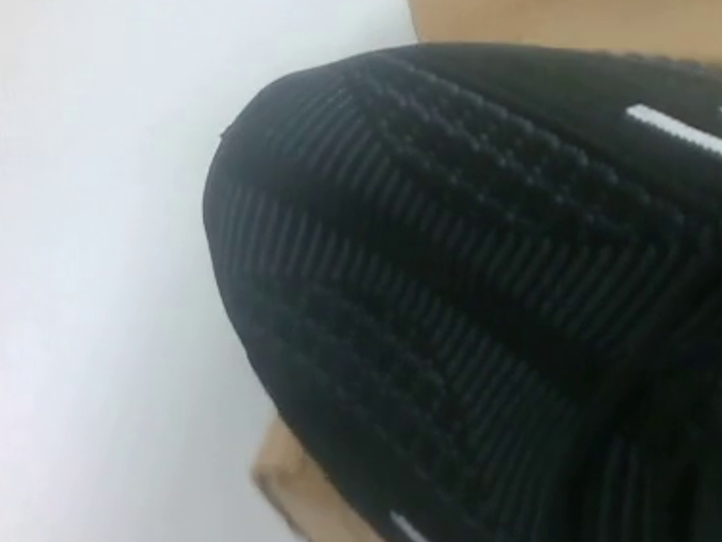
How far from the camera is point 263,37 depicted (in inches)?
30.10

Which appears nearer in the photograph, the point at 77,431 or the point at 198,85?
the point at 77,431

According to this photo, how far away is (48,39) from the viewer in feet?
2.763

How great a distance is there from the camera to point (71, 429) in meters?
0.616

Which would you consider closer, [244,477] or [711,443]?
[711,443]

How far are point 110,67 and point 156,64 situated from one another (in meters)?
0.037

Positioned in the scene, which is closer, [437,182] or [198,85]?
[437,182]

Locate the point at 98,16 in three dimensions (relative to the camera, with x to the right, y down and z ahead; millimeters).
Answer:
(-191, -186, 839)

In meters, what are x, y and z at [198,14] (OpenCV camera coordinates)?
(-0.114, -0.179, 0.802)

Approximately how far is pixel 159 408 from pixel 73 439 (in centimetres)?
5.0

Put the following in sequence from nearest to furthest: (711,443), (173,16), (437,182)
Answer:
1. (711,443)
2. (437,182)
3. (173,16)

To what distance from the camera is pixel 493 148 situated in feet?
0.517

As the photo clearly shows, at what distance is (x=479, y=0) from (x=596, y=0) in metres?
0.097

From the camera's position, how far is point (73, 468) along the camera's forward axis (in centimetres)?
60.1

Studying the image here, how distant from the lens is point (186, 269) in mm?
661

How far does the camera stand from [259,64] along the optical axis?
74.9 cm

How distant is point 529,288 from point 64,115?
67.7cm

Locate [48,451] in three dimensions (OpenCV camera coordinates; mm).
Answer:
(-166, 96, 613)

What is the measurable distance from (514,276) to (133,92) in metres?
0.657

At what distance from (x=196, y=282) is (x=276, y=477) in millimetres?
257

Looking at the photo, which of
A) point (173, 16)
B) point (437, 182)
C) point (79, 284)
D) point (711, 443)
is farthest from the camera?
point (173, 16)

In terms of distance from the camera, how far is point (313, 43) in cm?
74.4

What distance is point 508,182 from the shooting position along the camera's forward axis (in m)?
0.154
